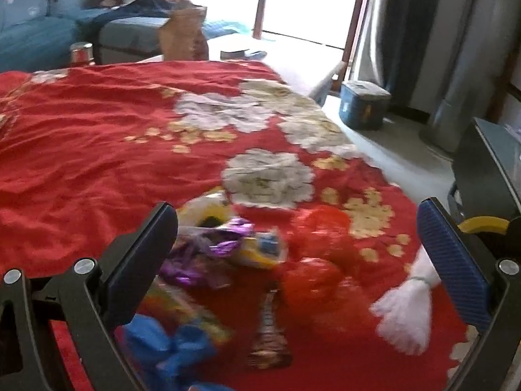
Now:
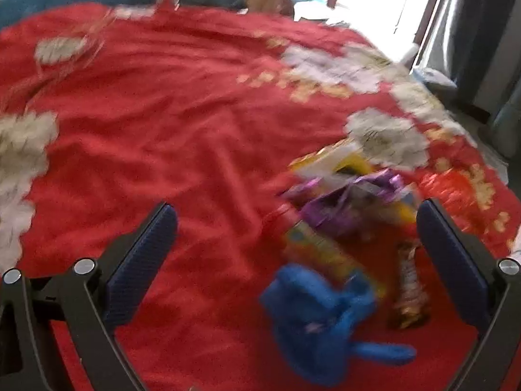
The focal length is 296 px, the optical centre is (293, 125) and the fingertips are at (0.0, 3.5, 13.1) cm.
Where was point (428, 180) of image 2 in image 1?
[302, 217]
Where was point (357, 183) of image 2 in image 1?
[202, 235]
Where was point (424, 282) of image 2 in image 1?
[282, 326]
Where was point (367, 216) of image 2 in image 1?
[220, 264]
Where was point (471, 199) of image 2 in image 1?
[341, 234]
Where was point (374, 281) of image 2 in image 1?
[215, 327]
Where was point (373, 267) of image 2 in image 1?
[223, 313]
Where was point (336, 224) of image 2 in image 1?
[186, 275]
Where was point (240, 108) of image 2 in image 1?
[123, 168]
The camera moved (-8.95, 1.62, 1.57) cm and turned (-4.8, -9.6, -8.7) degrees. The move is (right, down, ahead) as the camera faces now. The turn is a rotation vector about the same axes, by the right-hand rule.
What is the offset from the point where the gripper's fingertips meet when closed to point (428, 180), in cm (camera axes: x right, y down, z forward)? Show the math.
In image 1: (302, 217)
Lens distortion: too large to triangulate
Depth ≈ 26.7 cm
Right of the camera ≈ 13.4 cm
Down from the camera ≈ 5.4 cm
Offset = (right, down, depth) − fingertips = (13.4, 5.4, 26.7) − (0.0, 3.5, 13.1) = (13.4, 1.9, 13.6) cm
Would the fingertips close on that exact spot? no
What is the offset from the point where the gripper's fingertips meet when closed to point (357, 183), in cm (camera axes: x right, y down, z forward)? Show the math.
In image 1: (202, 235)
Lens distortion: too large to triangulate
Depth ≈ 20.2 cm
Right of the camera = (x − centre x) × depth / focal length = (357 − 293) × 20.2 / 296 = 4.4 cm
Down from the camera = (y − centre y) × depth / focal length = (183 − 125) × 20.2 / 296 = 4.0 cm
Offset = (right, down, depth) − fingertips = (4.4, 4.0, 20.2) − (0.0, 3.5, 13.1) = (4.4, 0.5, 7.1) cm
Would the fingertips close on that exact spot? no
